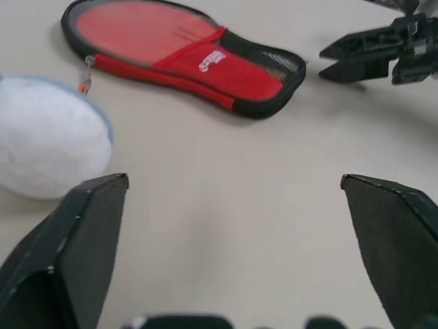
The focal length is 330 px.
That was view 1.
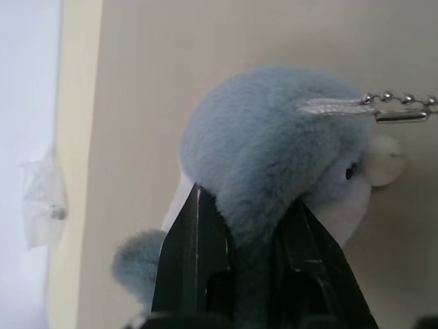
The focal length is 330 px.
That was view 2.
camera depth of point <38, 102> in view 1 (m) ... 0.157
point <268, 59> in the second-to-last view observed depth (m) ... 0.348
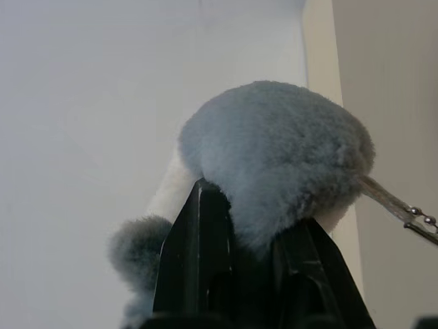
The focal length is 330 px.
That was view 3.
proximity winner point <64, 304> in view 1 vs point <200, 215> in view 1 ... point <64, 304> in view 1
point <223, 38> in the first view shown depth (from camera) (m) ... 0.367
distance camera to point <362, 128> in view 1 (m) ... 0.317
